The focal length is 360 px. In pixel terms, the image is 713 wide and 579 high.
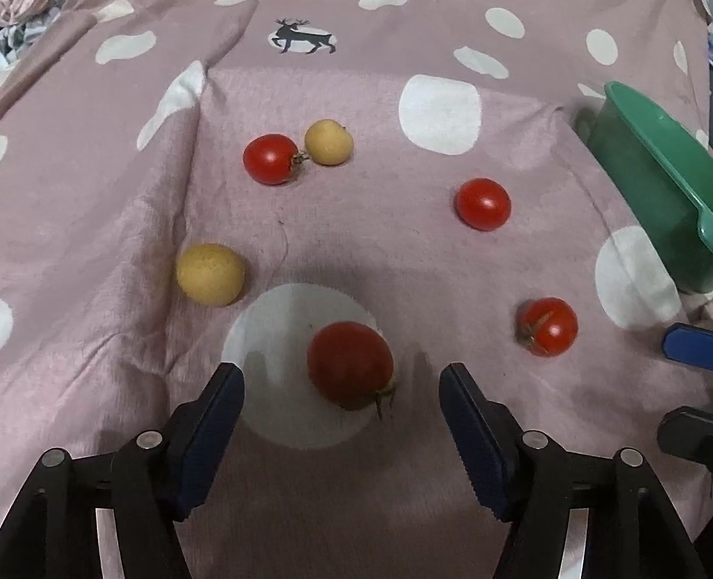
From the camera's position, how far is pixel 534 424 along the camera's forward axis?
13.8 cm

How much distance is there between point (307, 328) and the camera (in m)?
0.146

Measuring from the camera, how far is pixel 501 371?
0.492 ft

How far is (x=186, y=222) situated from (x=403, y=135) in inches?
5.94

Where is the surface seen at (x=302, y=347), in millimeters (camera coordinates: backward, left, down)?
(-142, 22, 24)

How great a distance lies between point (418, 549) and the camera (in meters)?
0.106

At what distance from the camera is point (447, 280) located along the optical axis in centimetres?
17.1

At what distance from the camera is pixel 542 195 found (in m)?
0.212

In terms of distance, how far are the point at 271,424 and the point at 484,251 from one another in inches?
5.39

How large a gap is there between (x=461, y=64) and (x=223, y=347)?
0.353 metres

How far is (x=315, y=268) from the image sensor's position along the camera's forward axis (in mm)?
162

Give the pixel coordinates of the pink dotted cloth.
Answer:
[357,70]

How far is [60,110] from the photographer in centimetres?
18.9

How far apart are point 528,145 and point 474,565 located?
0.261 metres

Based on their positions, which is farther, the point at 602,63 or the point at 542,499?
the point at 602,63

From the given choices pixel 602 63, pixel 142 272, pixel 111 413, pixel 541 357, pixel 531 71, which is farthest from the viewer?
pixel 602 63

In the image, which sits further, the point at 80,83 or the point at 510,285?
the point at 80,83

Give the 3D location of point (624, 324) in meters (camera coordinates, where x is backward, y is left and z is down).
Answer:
(-0.166, -0.156, 0.022)
